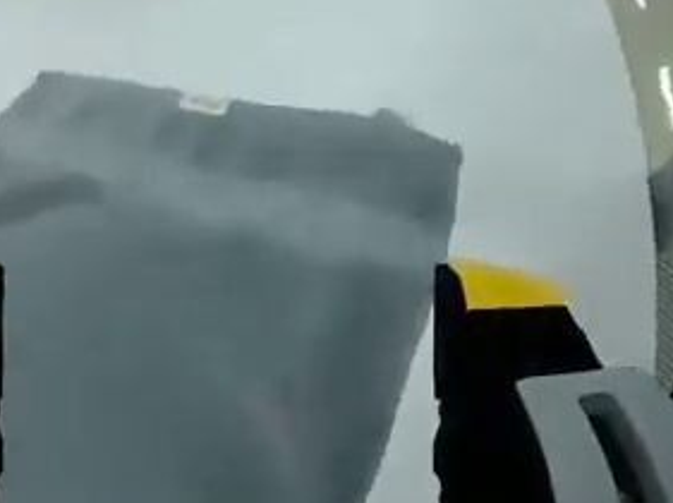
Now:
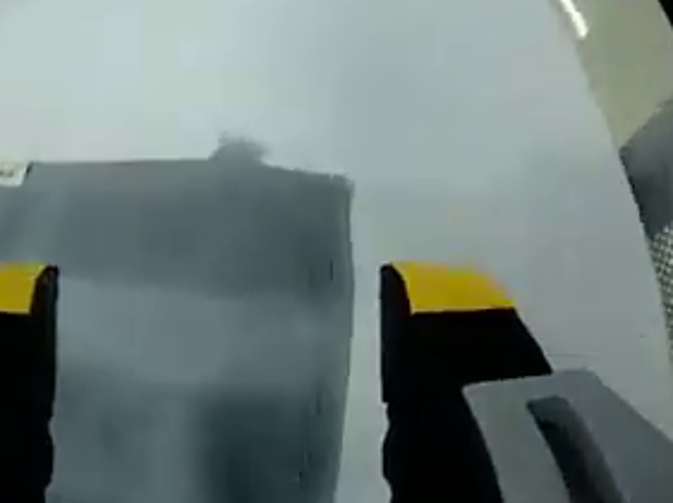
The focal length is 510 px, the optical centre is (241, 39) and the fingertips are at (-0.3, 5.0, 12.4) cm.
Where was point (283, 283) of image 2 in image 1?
[408, 206]
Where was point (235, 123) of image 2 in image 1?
[391, 98]
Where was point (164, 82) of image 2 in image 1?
[340, 63]
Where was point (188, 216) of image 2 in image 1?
[348, 153]
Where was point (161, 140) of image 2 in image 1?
[331, 99]
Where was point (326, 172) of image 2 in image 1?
[448, 139]
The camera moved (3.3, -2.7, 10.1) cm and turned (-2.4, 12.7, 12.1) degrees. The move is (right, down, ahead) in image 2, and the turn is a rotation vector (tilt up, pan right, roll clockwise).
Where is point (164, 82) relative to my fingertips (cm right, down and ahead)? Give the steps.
Same point in image 1: (340, 63)
Lens distortion: small
Corrected for the turn = (340, 63) rotated by (2.4, -12.7, -12.1) degrees = (227, 32)
Disparity in x = 227 − 164 = 63 px
Pixels from centre = 227 − 241 = -14 px
Depth = (focal length × move right − pixels from centre × move ahead) ÷ disparity = (510 × 3.3 − (-14) × 10.1) ÷ 63 = (1683 − (-141.4)) ÷ 63 = 1824.4 ÷ 63 = 29.0 cm
Right of the camera = (x − centre x) × depth ÷ focal length = (164 − 241) × 29.0 ÷ 510 = -4.4 cm
Down from the camera = (y − centre y) × depth ÷ focal length = (82 − 39) × 29.0 ÷ 510 = 2.4 cm
From the fingertips = (right, down, depth) − fingertips = (-4.4, 2.4, 29.0) − (-0.3, 5.0, 12.4) = (-4.1, -2.6, 16.6) cm
Is that point where the fingertips would close? no
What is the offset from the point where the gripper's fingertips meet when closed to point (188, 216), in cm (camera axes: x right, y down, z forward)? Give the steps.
Same point in image 1: (348, 153)
Lens distortion: small
Corrected for the turn = (348, 153) rotated by (2.4, -12.7, -12.1) degrees = (252, 116)
Disparity in y = 116 − 216 = -100 px
Pixels from centre = 116 − 39 = 77 px
Depth = (focal length × move down − pixels from centre × move ahead) ÷ disparity = (510 × (-2.7) − 77 × 10.1) ÷ (-100) = (-1377 − 777.7) ÷ (-100) = -2154.7 ÷ (-100) = 21.5 cm
Right of the camera ≈ -2.4 cm
Down from the camera ≈ 7.9 cm
From the fingertips = (right, down, depth) − fingertips = (-2.4, 7.9, 21.5) − (-0.3, 5.0, 12.4) = (-2.1, 2.9, 9.1) cm
Is that point where the fingertips would close? no
